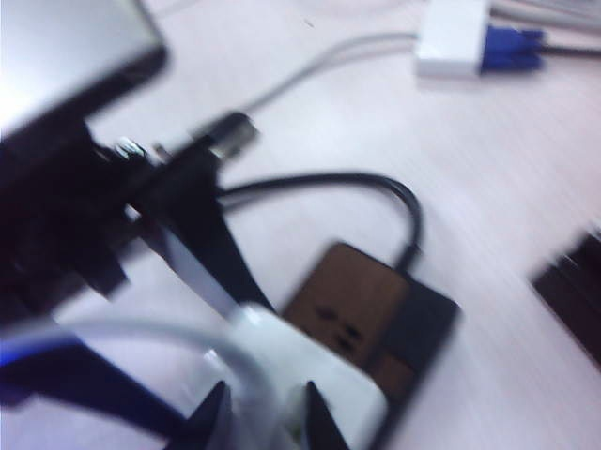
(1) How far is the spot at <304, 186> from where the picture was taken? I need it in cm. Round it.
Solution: 27 cm
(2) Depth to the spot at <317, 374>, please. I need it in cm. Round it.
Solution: 12 cm
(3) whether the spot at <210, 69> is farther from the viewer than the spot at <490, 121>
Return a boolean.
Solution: true
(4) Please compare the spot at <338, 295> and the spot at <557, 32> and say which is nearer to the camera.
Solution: the spot at <338, 295>
